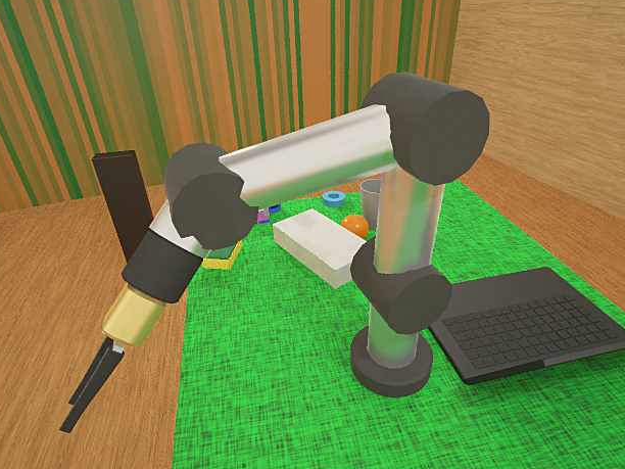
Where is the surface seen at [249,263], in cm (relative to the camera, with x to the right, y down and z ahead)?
(-14.0, 6.4, 89.1)

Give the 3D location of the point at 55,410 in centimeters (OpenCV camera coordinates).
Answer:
(-106.6, 72.9, 166.9)

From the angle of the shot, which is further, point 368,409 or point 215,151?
point 368,409

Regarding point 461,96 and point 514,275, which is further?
point 514,275

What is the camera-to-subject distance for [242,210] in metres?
0.46

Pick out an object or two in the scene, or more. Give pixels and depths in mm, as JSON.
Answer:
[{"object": "laptop", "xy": [522, 326], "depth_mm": 688}, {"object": "box", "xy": [319, 245], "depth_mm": 853}]

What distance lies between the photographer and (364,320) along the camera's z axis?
730 millimetres

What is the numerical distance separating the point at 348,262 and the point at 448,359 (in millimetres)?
259

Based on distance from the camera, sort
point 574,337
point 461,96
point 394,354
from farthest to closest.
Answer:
point 574,337
point 394,354
point 461,96

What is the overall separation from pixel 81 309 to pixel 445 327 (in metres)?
2.13

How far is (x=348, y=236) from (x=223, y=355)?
367 millimetres

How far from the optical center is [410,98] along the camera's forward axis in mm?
395

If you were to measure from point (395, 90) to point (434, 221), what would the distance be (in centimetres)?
15.7

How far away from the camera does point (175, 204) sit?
1.395ft

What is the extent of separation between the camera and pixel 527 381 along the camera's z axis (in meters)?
0.61

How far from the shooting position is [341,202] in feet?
3.60

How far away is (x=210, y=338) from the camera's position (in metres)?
0.70

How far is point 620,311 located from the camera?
0.73 meters
